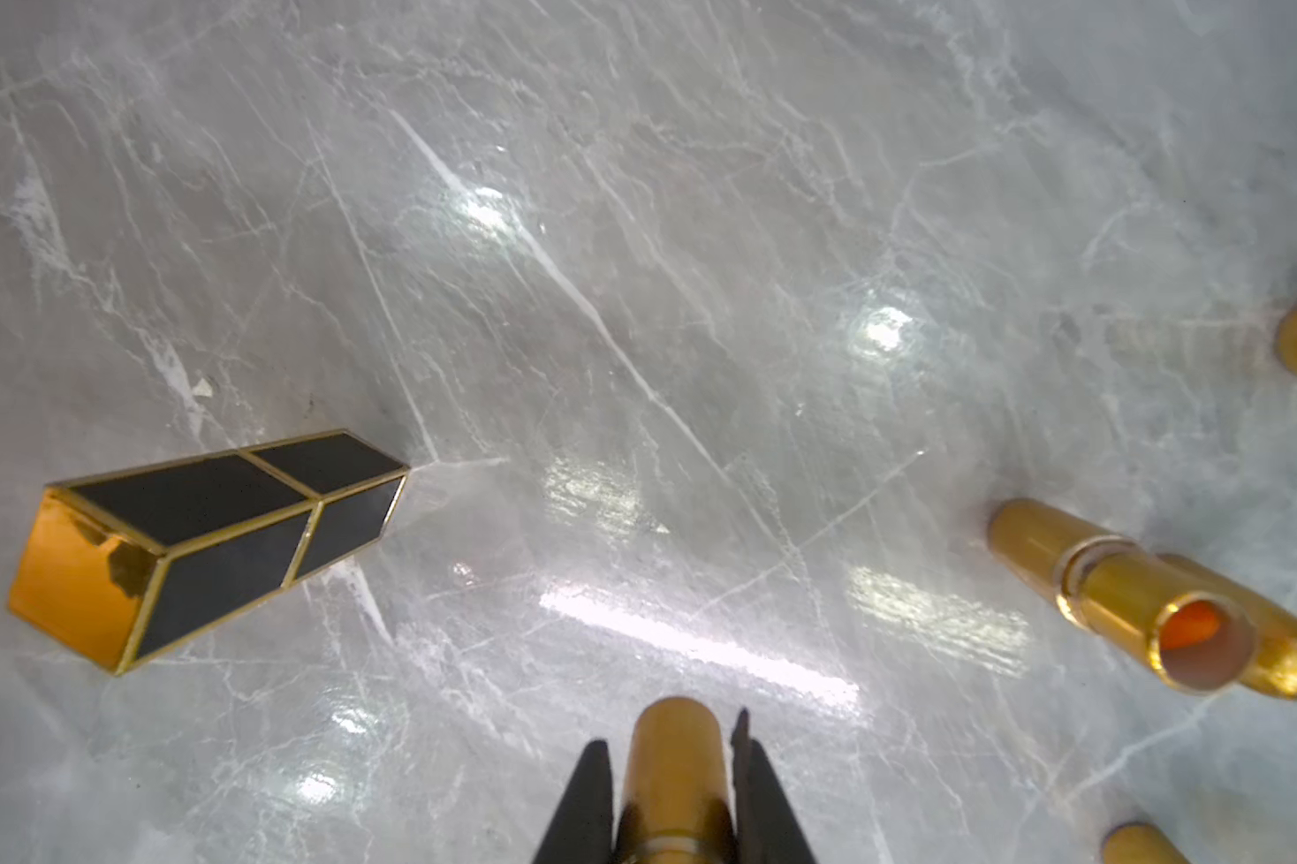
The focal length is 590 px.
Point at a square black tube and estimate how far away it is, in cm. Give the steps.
Location: (212, 541)
Edge pixels: (193, 457), (223, 620)
Size in pixels = √((223 - 193)² + (620 - 457)²) = 166 px
True size ≈ 3.0 cm
Depth = focal length · true size / size in pixels = 590 · 3.0 / 166 = 10.7 cm
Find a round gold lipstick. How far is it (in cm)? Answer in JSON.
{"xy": [676, 769], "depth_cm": 9.2}
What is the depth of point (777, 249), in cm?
15.2
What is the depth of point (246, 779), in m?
0.184
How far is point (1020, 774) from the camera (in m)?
0.160
